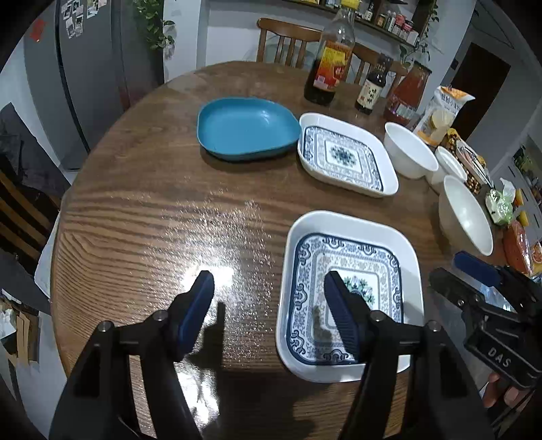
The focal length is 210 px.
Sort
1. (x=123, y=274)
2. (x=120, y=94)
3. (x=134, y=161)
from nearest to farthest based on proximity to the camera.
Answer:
(x=123, y=274), (x=134, y=161), (x=120, y=94)

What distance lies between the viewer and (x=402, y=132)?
0.992 feet

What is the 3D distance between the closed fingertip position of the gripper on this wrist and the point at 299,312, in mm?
49

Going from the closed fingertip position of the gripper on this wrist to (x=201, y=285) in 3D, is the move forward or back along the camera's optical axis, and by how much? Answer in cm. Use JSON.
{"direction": "back", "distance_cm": 3.2}

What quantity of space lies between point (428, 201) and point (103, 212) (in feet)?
1.493

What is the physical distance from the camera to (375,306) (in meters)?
0.166

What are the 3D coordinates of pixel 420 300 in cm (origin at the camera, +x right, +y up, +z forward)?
(14.9, -7.9, 15.8)

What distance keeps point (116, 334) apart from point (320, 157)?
0.272m

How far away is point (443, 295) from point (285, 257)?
140 mm

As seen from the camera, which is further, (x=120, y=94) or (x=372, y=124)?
(x=120, y=94)

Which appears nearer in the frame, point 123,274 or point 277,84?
point 123,274

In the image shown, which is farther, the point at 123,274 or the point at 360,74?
the point at 360,74

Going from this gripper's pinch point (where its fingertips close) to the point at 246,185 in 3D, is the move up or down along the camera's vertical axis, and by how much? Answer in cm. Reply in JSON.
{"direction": "up", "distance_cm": 7.3}

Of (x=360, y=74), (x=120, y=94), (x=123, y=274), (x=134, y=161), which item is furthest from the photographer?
(x=360, y=74)

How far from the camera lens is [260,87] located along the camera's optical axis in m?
0.367

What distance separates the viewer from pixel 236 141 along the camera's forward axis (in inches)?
9.78

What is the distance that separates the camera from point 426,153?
287 mm

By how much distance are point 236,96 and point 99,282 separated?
0.358 meters

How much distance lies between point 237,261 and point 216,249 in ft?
0.068

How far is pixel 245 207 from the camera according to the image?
0.659 ft

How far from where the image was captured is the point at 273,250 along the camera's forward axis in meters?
0.182

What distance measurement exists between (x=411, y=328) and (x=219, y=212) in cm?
17.6

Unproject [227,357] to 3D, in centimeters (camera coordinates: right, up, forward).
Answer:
(-3.3, -10.0, 12.8)

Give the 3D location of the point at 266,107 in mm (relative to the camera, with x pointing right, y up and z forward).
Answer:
(-8, 173, 280)

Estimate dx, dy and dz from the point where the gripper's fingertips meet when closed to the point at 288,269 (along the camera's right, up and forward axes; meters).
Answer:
(0.014, -0.005, 0.037)

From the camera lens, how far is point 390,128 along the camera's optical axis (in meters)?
0.292

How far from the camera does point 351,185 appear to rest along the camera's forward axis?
23.3 cm
